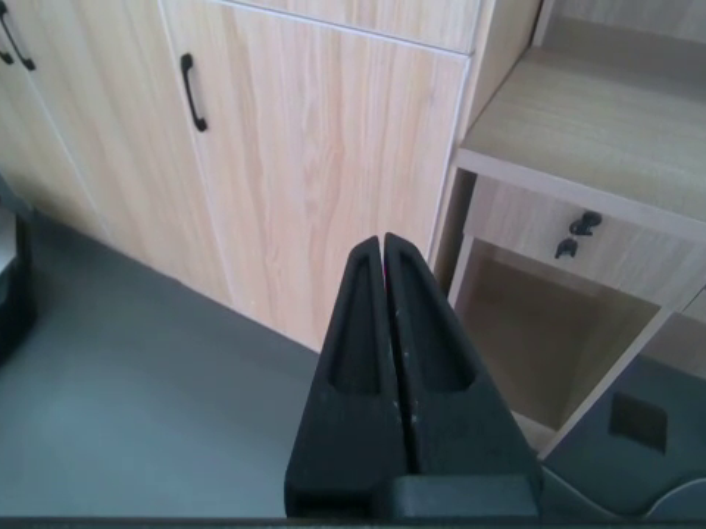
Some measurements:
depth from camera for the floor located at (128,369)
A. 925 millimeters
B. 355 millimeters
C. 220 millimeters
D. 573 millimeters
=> A
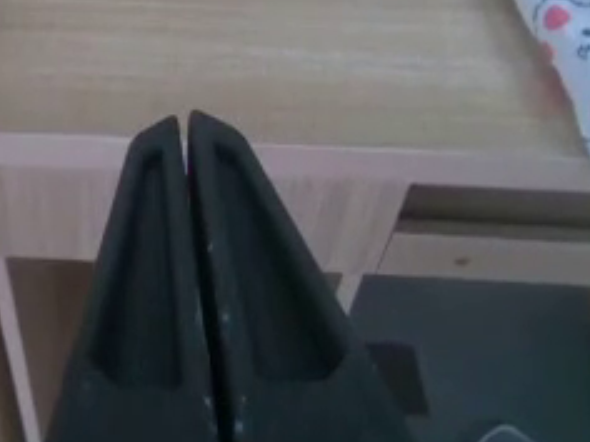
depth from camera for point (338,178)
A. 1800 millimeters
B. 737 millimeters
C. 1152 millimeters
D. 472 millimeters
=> D
